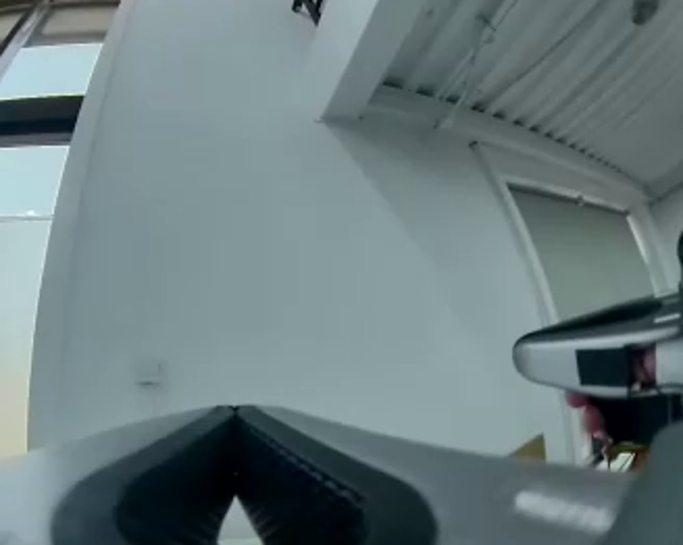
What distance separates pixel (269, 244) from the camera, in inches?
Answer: roughly 44.2 in
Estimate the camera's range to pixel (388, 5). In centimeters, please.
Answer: roughly 99.6 cm
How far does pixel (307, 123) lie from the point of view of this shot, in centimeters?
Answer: roughly 144.0 cm
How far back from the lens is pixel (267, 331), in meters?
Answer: roughly 1.011 m
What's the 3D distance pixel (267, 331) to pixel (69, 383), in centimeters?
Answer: roughly 64.7 cm
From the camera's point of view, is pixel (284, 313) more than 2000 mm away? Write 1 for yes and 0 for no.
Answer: 0
